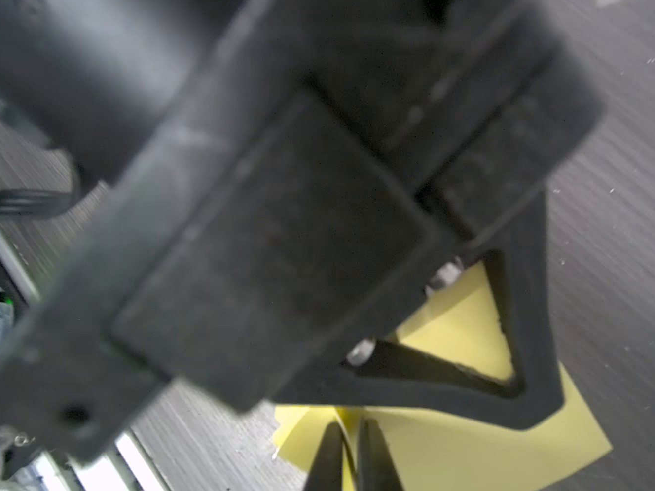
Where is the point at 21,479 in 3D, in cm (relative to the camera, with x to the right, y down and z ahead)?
(-20.9, 15.1, 24.9)

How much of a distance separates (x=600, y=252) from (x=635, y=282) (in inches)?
1.16

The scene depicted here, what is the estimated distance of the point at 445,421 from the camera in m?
0.093

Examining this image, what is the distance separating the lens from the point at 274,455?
0.758ft

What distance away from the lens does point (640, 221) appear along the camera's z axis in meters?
0.228

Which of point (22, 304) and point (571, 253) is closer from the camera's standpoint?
point (571, 253)

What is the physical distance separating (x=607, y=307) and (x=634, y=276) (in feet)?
0.101

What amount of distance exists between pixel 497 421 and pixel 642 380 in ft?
0.701

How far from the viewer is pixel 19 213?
0.305m

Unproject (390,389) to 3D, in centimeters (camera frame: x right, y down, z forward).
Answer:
(1.4, 3.0, 7.2)

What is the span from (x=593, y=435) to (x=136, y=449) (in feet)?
0.899

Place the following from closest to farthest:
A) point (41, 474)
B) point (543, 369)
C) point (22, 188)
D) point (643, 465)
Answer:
point (543, 369)
point (643, 465)
point (41, 474)
point (22, 188)

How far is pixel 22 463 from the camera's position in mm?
249

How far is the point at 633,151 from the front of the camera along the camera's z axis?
0.242 metres

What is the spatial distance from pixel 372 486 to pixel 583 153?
290mm

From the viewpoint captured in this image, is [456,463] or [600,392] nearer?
[456,463]

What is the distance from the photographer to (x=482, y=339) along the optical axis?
3.18 inches

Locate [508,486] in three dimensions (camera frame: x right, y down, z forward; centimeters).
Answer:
(6.0, 7.4, 10.3)

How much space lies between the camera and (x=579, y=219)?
0.235 metres

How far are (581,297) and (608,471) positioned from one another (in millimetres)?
105

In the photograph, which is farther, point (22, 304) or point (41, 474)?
point (22, 304)

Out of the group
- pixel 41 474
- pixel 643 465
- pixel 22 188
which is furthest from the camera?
pixel 22 188

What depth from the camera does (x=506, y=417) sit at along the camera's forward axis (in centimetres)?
8.3
